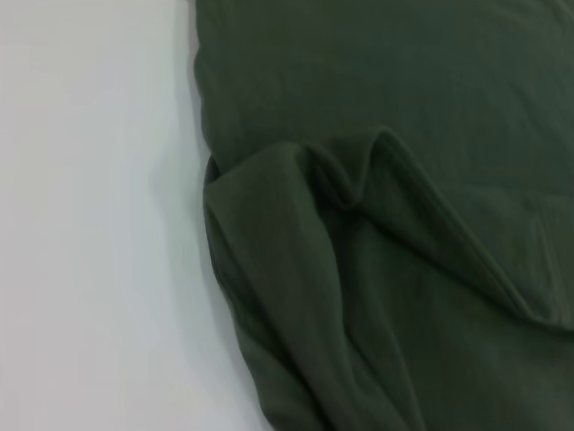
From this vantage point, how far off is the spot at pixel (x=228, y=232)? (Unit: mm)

241 mm

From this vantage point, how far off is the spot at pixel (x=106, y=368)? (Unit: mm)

205 mm

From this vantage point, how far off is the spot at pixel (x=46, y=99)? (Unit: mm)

248 mm

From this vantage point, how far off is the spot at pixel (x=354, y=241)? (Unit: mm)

285 mm

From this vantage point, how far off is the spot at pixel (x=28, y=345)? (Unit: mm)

197 mm

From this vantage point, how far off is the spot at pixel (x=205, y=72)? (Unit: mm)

299 mm

